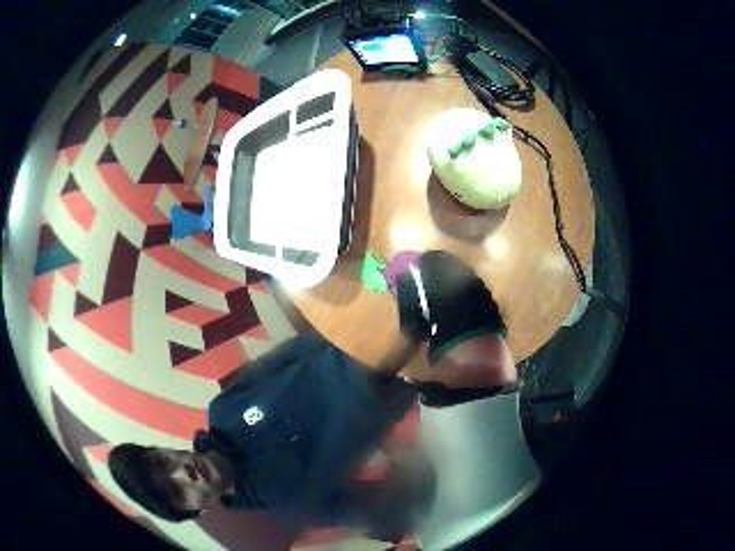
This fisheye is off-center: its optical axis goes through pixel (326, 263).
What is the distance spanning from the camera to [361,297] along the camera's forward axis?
0.310 meters

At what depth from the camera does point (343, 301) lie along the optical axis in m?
0.334

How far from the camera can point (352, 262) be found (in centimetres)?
31.5
